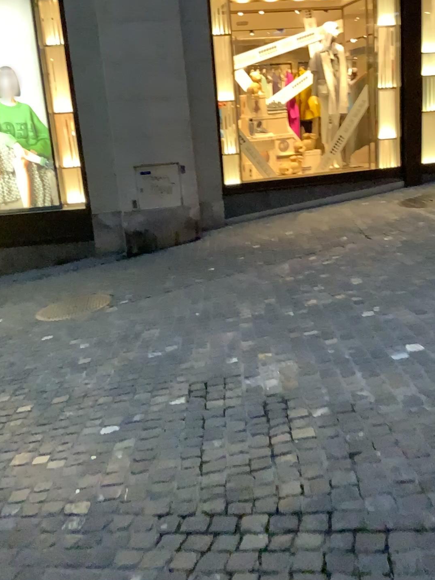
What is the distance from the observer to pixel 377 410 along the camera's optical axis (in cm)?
295

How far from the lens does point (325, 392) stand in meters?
3.26

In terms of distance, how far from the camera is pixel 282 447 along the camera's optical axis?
279 centimetres

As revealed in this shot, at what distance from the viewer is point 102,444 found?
314 cm

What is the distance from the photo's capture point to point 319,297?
4.92 metres

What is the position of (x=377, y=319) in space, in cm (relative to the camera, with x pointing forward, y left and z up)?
(422, -105, -19)

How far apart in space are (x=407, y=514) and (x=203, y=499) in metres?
0.77

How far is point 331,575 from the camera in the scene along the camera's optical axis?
1.96 m

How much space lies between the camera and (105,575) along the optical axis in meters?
2.15

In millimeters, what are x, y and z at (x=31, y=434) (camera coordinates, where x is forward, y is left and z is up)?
(3406, 958, -751)

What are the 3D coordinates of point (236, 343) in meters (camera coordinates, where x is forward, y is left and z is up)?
(4.26, -0.13, -0.35)

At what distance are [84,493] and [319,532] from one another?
1038mm

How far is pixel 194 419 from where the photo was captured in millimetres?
3221

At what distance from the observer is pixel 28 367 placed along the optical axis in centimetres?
459
